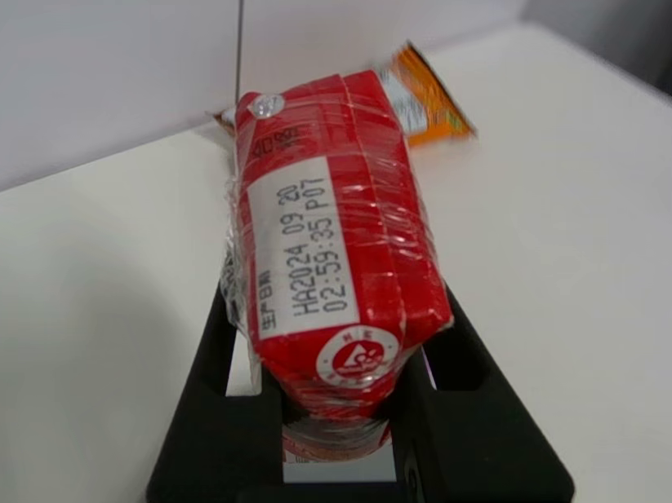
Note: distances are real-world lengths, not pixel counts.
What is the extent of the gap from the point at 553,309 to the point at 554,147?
8.18 inches

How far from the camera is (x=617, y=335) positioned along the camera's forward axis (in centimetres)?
39.1

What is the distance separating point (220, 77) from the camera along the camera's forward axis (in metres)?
0.441

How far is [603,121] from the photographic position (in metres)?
0.584

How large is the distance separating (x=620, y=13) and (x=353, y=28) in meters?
0.554

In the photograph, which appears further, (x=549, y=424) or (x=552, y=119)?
(x=552, y=119)

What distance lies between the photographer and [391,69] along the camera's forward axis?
54.5cm

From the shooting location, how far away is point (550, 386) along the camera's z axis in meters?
0.353

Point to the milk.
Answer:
(333,247)

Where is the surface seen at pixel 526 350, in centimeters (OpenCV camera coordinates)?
(12.7, 6.7, 36.8)

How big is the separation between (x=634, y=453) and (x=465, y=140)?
0.302 m

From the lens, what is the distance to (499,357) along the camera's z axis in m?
0.361

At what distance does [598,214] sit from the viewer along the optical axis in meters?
0.479

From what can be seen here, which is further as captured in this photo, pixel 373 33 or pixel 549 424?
pixel 373 33

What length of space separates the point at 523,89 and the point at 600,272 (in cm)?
26.2

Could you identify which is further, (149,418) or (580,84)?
(580,84)

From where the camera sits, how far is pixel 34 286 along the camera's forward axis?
1.087 ft

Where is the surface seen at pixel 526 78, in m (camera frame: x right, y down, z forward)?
(0.215, -0.198, 0.622)
